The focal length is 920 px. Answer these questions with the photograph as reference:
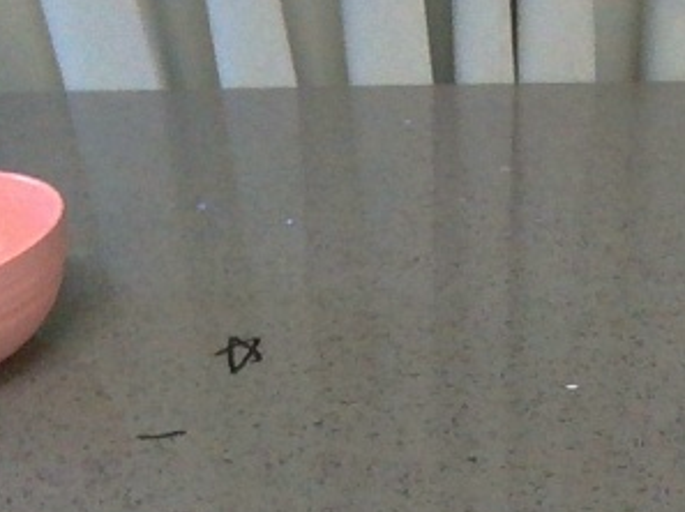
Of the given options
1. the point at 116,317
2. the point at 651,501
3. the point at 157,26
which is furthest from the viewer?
the point at 157,26

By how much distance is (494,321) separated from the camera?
1.270 ft

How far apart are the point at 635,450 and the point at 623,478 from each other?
16 millimetres

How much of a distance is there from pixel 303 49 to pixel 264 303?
38.0cm

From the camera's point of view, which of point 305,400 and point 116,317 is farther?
point 116,317

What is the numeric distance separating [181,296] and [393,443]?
0.510 ft

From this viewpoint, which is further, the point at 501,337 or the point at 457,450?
the point at 501,337

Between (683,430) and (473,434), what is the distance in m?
0.074

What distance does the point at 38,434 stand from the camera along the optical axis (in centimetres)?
34.4

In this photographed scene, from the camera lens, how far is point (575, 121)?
2.037 feet

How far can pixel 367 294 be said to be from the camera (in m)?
0.420

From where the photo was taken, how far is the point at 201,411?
0.347m

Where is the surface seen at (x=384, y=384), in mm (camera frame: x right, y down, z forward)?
(16, 49, 353)

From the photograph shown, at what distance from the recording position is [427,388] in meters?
0.346

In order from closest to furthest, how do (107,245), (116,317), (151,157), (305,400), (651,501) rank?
(651,501)
(305,400)
(116,317)
(107,245)
(151,157)

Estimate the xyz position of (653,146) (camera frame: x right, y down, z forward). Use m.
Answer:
(0.198, -0.071, 0.570)

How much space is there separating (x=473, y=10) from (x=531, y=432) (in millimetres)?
466

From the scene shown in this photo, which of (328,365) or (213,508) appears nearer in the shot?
(213,508)

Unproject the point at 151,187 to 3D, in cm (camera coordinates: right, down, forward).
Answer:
(-11.0, -3.9, 57.1)

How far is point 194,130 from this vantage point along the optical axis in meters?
0.661

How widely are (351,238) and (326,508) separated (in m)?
0.207

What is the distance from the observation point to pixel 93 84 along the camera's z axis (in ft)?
2.563

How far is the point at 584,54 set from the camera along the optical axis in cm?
71.1
